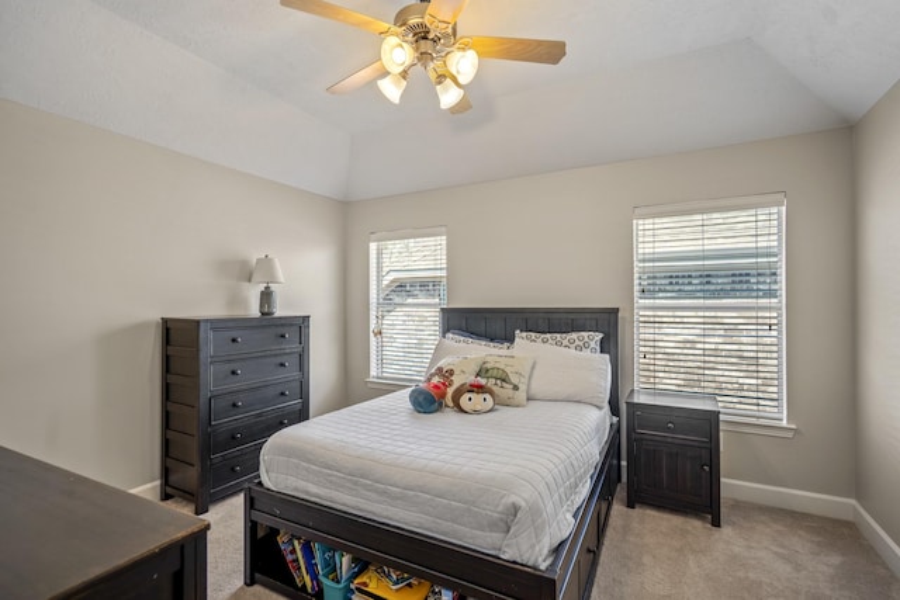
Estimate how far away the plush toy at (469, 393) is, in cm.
252.1
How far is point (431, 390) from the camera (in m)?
2.547
